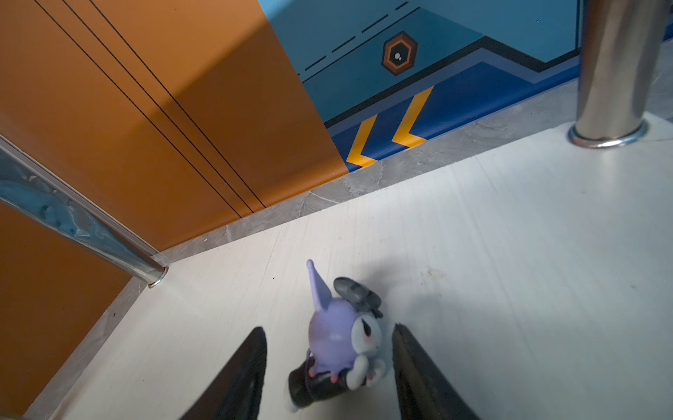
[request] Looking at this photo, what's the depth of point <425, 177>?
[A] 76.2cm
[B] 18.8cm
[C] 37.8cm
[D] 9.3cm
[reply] B
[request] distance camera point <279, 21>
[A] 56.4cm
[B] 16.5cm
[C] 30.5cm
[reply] C
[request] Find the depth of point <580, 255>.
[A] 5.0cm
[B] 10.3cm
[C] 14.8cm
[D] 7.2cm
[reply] B
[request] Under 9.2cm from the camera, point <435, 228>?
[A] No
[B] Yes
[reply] A
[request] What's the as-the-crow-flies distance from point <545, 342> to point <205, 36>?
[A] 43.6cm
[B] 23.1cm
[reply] A
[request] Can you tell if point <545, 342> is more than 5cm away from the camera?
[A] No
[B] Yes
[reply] B
